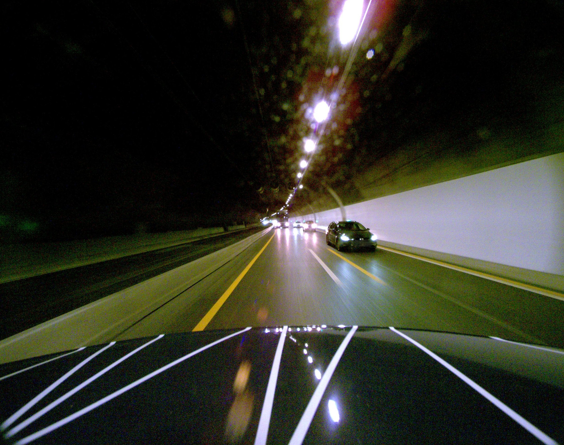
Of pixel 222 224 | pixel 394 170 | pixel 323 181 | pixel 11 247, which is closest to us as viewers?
pixel 11 247

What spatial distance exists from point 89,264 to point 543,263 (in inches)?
609

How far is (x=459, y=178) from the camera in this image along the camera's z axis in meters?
7.67

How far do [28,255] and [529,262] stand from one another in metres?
16.6

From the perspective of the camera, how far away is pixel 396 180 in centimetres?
1143

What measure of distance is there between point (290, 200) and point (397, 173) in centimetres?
4866

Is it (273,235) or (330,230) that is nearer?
(330,230)

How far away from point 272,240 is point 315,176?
995 cm

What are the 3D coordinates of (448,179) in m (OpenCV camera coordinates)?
(6.71, -1.73, 8.17)

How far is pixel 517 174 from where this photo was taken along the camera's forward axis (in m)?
5.78

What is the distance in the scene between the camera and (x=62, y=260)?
9119 mm

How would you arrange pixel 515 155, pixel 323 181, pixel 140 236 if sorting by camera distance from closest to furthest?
pixel 515 155, pixel 140 236, pixel 323 181

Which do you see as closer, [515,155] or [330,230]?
[515,155]

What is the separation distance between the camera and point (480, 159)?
6.63 m

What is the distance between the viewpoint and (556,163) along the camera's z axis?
491 centimetres

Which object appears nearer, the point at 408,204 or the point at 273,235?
the point at 408,204

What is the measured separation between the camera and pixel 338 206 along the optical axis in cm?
2530

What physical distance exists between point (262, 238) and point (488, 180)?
1622 cm

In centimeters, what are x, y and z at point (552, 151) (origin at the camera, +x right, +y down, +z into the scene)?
(662, -172, 489)

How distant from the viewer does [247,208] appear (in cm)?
5117

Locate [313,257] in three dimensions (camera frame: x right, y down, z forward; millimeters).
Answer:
(1401, 1532, 9049)

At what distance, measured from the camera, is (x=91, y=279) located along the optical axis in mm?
6789

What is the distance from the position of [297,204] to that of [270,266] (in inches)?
2052
